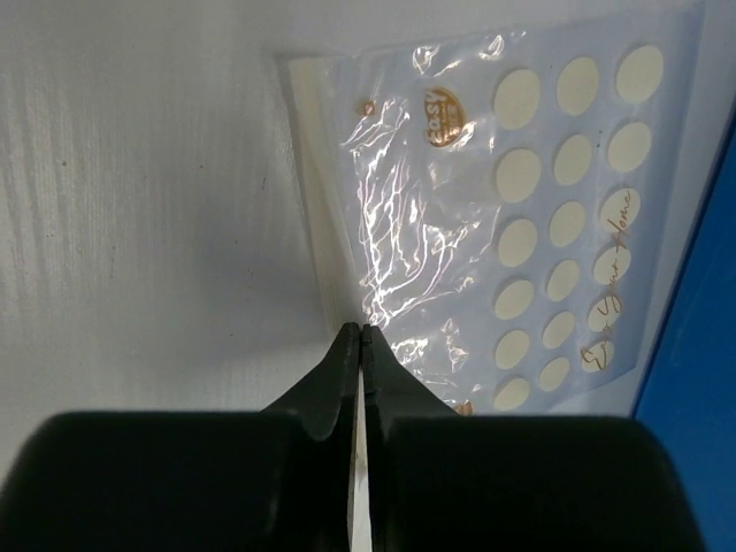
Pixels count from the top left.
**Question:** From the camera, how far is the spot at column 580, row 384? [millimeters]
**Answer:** 218

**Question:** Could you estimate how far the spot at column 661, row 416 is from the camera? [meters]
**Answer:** 0.229

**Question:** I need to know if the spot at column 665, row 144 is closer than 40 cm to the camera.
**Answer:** yes

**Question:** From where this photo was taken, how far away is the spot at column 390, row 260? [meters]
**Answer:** 0.146

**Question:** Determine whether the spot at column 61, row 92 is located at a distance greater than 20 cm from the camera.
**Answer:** no

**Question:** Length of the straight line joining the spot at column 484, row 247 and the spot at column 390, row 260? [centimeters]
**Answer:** 3.7

